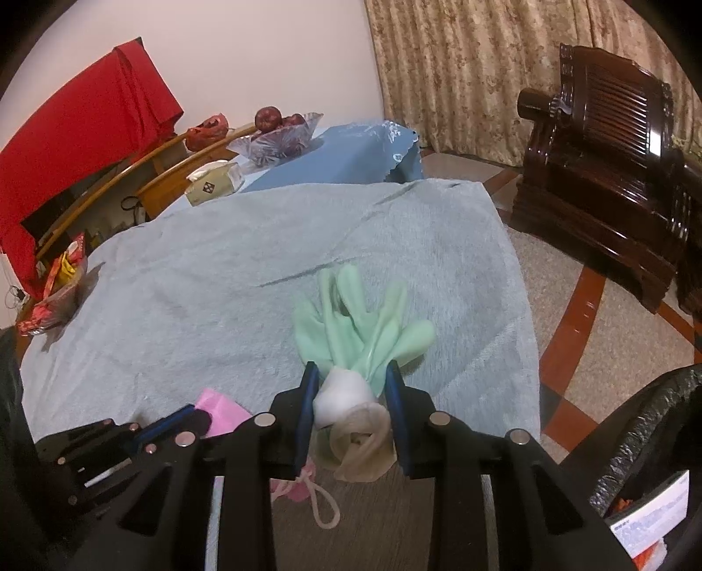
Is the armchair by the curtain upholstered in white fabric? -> No, it's dark wood
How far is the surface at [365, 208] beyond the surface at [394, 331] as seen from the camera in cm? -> The surface at [365, 208] sits 15.9 cm further back.
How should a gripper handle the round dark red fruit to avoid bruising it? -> Grip gently and set down softly
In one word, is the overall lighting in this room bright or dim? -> Dim
